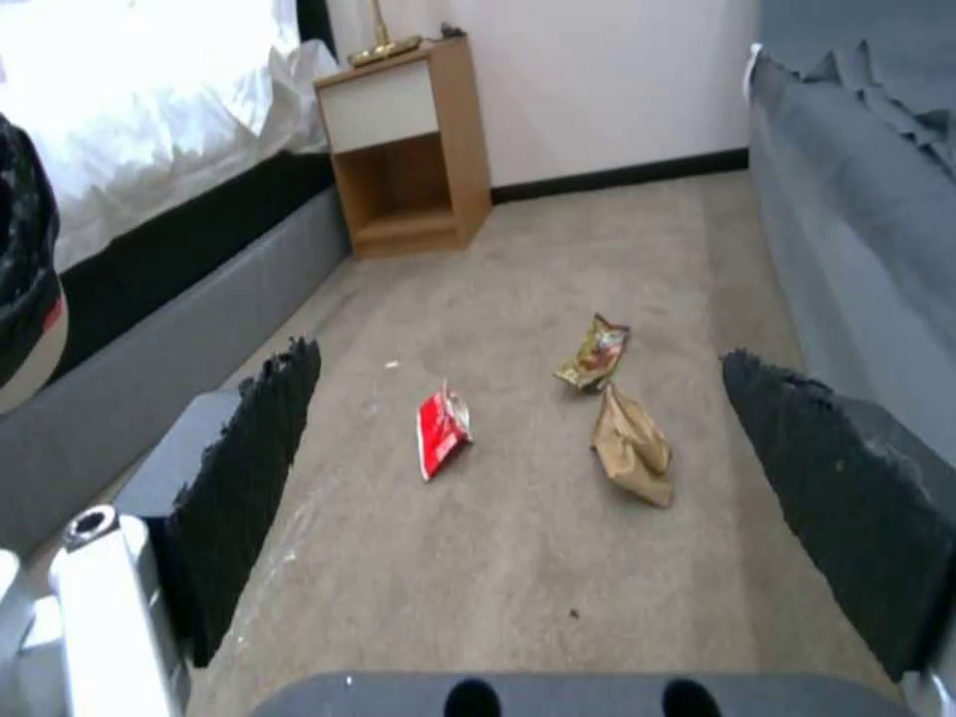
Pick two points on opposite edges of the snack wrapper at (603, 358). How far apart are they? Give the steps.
Physical size ≈ 7.2 cm
Opposite edges: (582, 345), (615, 366)
Apparent size = √((615 - 582)² + (366 - 345)²) = 39 px
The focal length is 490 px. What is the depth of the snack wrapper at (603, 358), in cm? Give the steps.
Depth = focal length × physical size / apparent size = 490 × 7.2 / 39 = 90.5 cm
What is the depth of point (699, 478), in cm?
67.3
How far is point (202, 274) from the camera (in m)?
1.183
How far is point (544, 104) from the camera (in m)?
1.586
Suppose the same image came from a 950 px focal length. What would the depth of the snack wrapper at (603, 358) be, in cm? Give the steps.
Depth = focal length × physical size / apparent size = 950 × 7.2 / 39 = 175.4 cm
